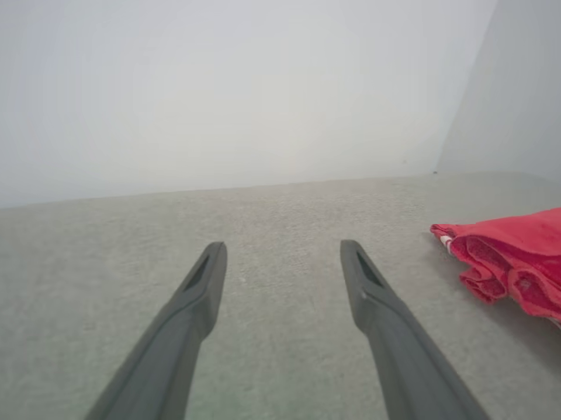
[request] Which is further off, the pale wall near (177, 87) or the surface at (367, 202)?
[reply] The pale wall near (177, 87)
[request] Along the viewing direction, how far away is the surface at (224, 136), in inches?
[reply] Roughly 20 in
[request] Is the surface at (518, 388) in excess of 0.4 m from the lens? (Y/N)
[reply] N
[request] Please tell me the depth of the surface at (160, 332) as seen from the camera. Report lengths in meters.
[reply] Roughly 0.07 m
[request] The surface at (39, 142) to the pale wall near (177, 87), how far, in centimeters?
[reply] Roughly 21 cm
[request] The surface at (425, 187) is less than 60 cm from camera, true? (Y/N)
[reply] Y
